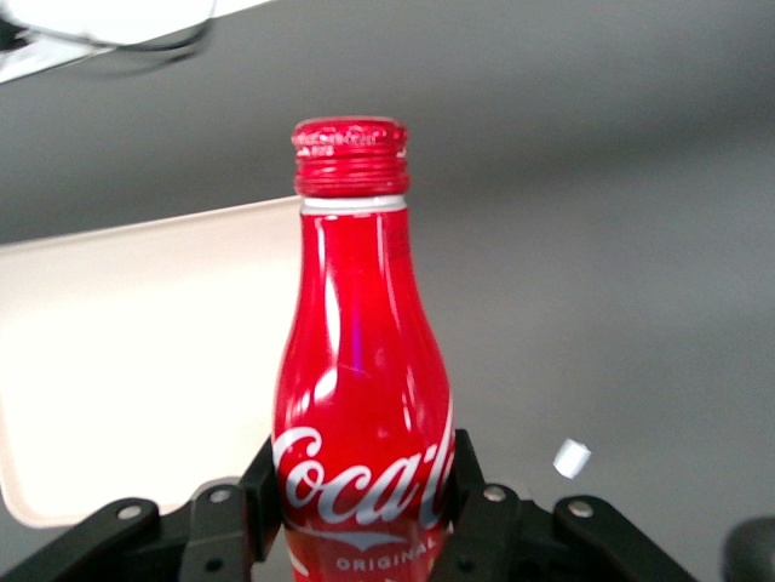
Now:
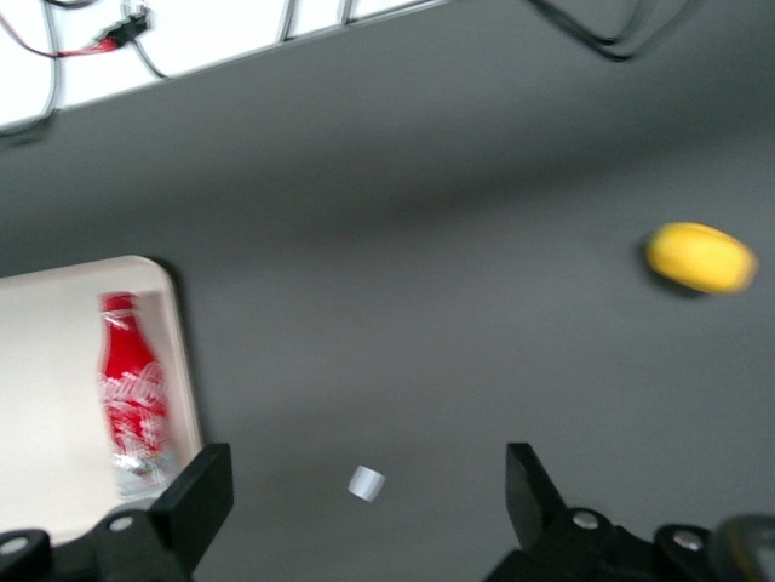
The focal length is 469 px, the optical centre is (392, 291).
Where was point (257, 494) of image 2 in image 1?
hidden
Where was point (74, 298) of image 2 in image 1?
[240, 241]
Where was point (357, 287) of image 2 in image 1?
[577, 235]
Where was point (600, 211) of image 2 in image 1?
out of view
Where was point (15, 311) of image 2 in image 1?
[173, 254]
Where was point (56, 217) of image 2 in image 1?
[218, 146]
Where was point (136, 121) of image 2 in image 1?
[313, 29]
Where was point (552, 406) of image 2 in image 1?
out of view
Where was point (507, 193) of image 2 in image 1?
out of view
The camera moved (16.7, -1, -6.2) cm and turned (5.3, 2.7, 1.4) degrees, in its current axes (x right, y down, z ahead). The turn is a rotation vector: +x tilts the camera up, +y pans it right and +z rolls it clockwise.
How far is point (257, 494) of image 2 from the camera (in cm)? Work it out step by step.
Match in image 1: hidden, so can't triangulate
Estimated depth ≈ 45.8 cm
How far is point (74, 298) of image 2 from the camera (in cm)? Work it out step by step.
Match in image 1: (240, 241)
Lens distortion: small
With the camera's turn undone = (240, 241) rotated by (-5.3, -2.7, -1.4) degrees = (215, 288)
Disparity in x = 215 − 74 = 141 px
Pixels from centre = 215 − 392 = -177 px
Depth = (focal length × move right − pixels from centre × move ahead) / disparity = (469 × 16.7 − (-177) × (-6.2)) / 141 = (7832.3 − 1097.4) / 141 = 6734.9 / 141 = 47.8 cm
